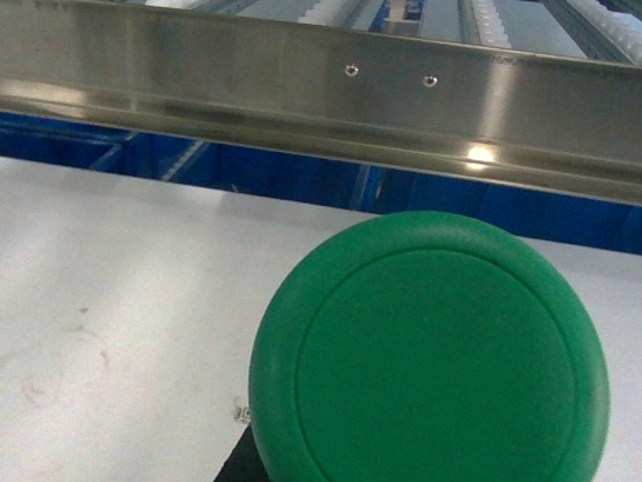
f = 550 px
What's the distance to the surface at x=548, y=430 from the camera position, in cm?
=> 5.9 cm
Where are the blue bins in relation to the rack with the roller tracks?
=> The blue bins are under the rack.
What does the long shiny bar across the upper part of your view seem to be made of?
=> Polished metal
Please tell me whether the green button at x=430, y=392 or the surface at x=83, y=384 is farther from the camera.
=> The surface at x=83, y=384
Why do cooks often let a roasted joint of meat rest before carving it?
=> To help it keep its juices
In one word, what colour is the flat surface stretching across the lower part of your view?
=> White
